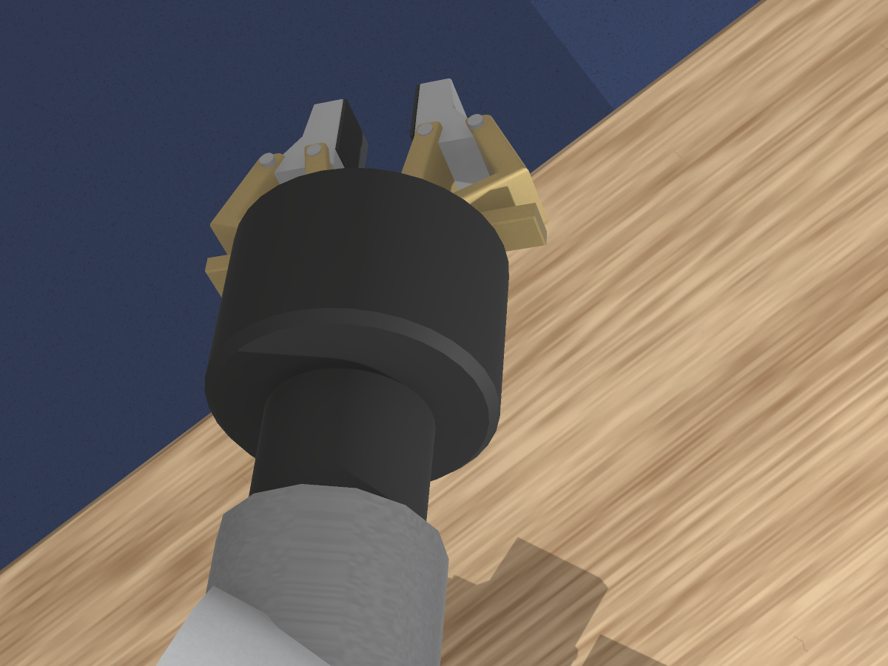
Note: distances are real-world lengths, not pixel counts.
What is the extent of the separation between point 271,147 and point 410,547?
1254 millimetres

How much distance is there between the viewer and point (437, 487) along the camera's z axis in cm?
85.7

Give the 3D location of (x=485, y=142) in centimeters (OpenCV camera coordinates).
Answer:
(1.2, -5.3, 46.4)

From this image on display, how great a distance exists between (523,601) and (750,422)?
0.150m

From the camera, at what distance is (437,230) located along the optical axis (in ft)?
1.401

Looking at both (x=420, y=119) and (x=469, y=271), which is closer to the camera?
(x=469, y=271)

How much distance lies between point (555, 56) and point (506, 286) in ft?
3.912

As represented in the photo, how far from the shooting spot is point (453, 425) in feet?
1.417

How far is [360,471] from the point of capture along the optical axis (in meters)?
0.394

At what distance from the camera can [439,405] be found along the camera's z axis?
0.426 metres

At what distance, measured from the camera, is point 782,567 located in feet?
2.803

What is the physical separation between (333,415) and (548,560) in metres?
0.469

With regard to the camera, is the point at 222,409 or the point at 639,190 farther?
the point at 639,190

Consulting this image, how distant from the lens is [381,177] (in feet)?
1.416

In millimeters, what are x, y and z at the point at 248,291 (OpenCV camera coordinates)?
(-50, -11, 421)

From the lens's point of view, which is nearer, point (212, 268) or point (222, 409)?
point (222, 409)

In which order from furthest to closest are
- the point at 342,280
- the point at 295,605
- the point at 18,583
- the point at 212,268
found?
1. the point at 18,583
2. the point at 212,268
3. the point at 342,280
4. the point at 295,605

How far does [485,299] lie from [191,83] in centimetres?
123.0

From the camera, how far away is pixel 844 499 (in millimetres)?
857

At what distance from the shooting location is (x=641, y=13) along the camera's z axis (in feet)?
5.300

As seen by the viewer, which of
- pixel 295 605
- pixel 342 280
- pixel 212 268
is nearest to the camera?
pixel 295 605

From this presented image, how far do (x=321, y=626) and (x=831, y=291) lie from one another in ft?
1.844

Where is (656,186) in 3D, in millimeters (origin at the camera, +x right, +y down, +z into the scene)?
(111, -77, 870)
